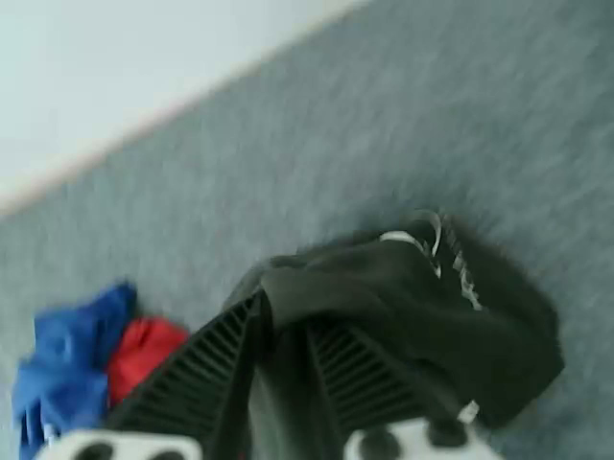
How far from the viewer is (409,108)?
40.2cm

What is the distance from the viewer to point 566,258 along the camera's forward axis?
1.039 feet

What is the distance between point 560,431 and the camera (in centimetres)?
28.1

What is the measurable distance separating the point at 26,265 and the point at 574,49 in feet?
1.867

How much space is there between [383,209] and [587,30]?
24.4cm

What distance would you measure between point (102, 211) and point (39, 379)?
8.02 inches

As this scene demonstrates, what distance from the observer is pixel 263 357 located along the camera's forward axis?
124mm

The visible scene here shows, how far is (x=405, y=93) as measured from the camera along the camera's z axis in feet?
1.342

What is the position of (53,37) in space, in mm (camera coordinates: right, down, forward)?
(-218, -168, 375)

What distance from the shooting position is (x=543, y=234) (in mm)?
327

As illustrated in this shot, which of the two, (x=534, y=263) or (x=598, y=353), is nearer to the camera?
(x=598, y=353)

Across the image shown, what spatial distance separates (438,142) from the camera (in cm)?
37.9

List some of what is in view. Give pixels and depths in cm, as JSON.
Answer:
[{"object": "red shirt", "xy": [145, 350], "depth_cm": 33.1}, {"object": "blue shirt", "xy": [62, 375], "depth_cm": 29.8}]

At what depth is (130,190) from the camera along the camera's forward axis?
0.456 metres

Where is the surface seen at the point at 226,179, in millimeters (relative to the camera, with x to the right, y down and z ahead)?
(-78, -51, 427)

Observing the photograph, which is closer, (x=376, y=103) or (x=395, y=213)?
(x=395, y=213)

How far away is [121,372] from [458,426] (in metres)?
0.292
